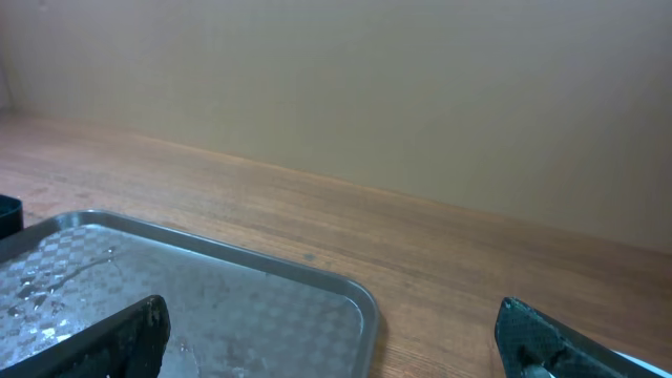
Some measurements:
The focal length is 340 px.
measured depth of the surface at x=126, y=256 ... 0.381 m
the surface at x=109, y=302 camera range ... 0.321 m
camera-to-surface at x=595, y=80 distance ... 0.485 m
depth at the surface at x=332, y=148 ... 0.641 m
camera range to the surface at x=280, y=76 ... 0.613 m
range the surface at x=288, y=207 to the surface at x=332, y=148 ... 0.163 m
